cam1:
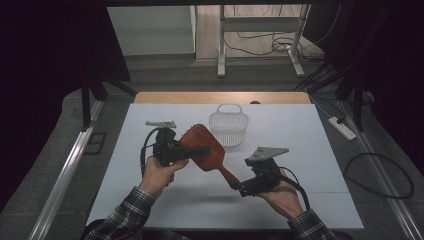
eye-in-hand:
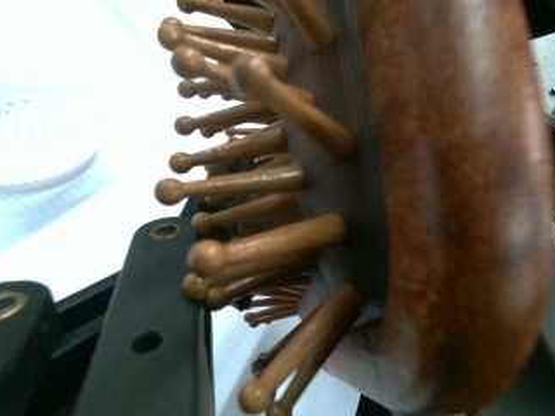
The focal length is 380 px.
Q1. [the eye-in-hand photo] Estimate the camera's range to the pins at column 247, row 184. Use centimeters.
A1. 7.9 cm

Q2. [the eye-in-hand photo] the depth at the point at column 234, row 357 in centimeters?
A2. 26.4 cm

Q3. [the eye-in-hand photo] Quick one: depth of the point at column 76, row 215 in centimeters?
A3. 26.0 cm

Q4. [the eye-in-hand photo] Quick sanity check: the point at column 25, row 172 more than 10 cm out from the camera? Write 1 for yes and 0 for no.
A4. 1

